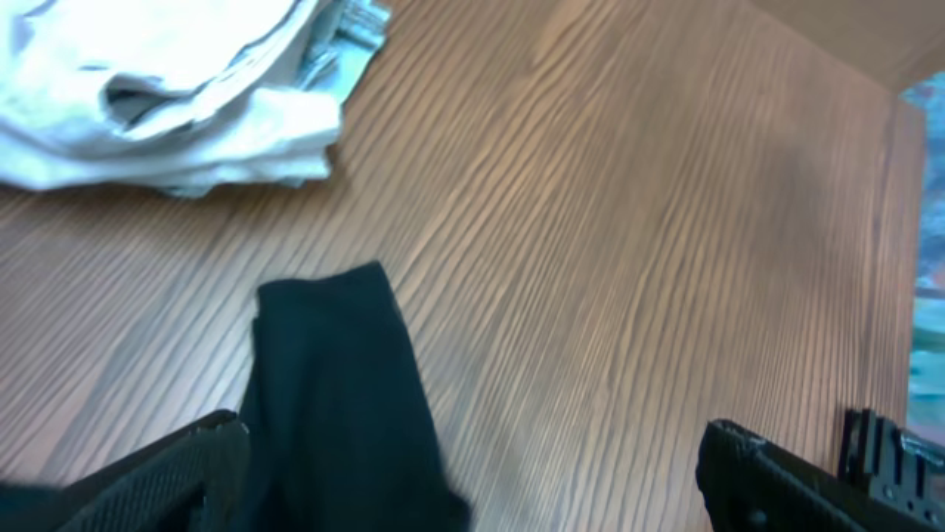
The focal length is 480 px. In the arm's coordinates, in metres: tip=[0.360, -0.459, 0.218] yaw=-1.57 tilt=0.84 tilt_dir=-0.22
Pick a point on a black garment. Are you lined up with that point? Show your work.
Black garment: pixel (343, 451)
Spot straight below the gripper: (382, 443)
Error right in the image ≈ -0.023 m
Error up in the image ≈ -0.005 m
Image right, in the arm's axes = (cos(yaw), sin(yaw)) = (cos(-1.57), sin(-1.57)) = (0.001, -1.000)
Image up, in the arm's axes = (-sin(yaw), cos(yaw)) = (1.000, 0.001)
Move = error right × image right + error up × image up = -0.023 × (0.001, -1.000) + (-0.005) × (1.000, 0.001) = (-0.005, 0.023) m
Goal = tip + move = (0.360, -0.459) + (-0.005, 0.023) = (0.355, -0.436) m
Distance to move = √((-0.005)² + 0.023²) = 0.024 m
Lined up (within 0.02 m)? 0.024 ≥ 0.02, so no
